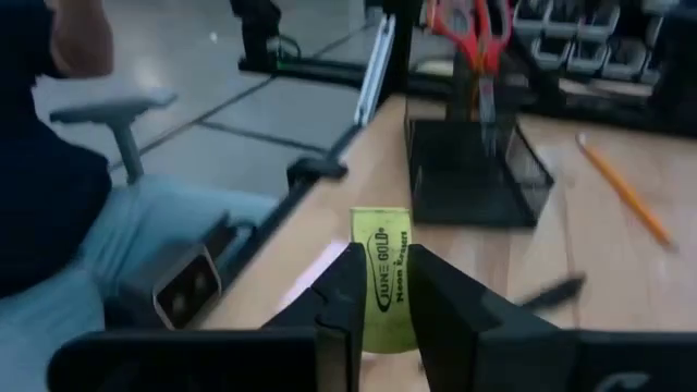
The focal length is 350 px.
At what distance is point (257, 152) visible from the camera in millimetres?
1917

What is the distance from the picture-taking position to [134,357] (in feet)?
0.114

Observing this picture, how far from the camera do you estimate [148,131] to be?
2.084 m

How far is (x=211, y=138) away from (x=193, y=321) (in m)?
2.002

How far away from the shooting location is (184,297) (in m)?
0.210

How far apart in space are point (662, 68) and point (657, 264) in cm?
29.1

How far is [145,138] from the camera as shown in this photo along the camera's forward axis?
2012 mm

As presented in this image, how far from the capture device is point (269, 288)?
254 millimetres

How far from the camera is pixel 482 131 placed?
354 mm

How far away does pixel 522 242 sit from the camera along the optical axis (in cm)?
28.8

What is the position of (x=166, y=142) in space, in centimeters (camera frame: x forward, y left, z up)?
(201.1, 105.9, 32.3)

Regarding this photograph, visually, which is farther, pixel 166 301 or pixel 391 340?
pixel 166 301

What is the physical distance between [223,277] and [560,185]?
0.325 m

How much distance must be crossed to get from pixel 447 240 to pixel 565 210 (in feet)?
0.403

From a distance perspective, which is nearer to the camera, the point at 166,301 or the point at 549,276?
the point at 166,301

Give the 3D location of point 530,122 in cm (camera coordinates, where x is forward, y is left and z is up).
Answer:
(45.9, -23.7, 10.0)

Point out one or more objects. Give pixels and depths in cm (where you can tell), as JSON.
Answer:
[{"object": "small yellow-green block", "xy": [380, 245], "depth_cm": 11.0}, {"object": "seated person", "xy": [65, 163]}, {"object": "orange pencil", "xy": [621, 191], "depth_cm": 33.7}, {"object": "black mesh organizer", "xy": [468, 163]}]

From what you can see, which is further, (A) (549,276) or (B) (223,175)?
(B) (223,175)
